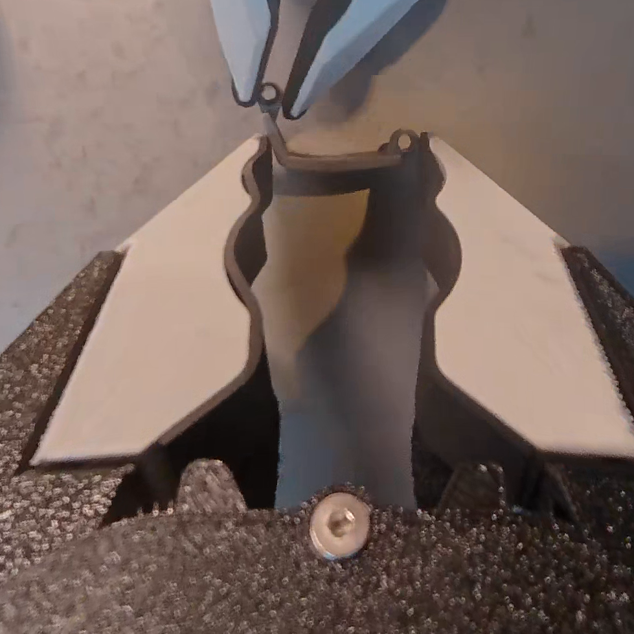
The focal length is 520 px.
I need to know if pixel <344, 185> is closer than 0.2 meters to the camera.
yes
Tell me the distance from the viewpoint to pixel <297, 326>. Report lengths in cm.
16.1 centimeters
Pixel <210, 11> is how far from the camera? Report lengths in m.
0.147 meters
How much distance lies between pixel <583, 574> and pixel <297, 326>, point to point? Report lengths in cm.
11.3 centimeters
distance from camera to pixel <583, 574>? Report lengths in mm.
54 millimeters
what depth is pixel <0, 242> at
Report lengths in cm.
15.6 centimeters
